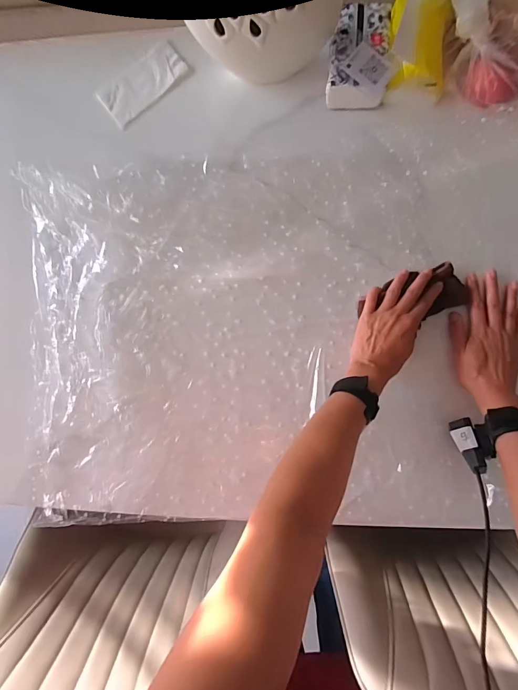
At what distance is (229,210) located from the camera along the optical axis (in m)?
0.59

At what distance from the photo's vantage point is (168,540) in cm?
70.7

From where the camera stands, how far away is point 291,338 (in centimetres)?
56.7

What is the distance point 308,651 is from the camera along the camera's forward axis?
74.2 centimetres

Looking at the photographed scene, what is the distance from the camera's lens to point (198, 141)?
0.67 m

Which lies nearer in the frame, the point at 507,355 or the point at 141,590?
the point at 507,355

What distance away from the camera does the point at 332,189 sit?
539 mm

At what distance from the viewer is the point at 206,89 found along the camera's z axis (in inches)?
24.86

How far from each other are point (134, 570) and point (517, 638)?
23.35 inches

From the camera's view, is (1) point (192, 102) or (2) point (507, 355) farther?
(1) point (192, 102)

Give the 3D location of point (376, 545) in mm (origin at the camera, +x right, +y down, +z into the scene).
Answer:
(205, 351, 611)

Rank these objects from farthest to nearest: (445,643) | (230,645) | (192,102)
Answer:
(192,102)
(445,643)
(230,645)

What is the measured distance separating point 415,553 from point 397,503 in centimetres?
17.8

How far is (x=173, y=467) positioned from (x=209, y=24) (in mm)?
654

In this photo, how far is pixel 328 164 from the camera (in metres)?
0.53

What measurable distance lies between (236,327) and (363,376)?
0.22 metres

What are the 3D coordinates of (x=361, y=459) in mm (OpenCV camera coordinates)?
(160, 179, 545)

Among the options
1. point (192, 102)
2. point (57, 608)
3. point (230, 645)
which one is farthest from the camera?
point (192, 102)

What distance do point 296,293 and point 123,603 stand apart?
564 millimetres

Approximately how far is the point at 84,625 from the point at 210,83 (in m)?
0.91

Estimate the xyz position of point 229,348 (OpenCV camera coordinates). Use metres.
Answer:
(-0.049, 0.006, 0.576)

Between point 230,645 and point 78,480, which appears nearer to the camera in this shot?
point 230,645

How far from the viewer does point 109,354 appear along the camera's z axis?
58.3 centimetres
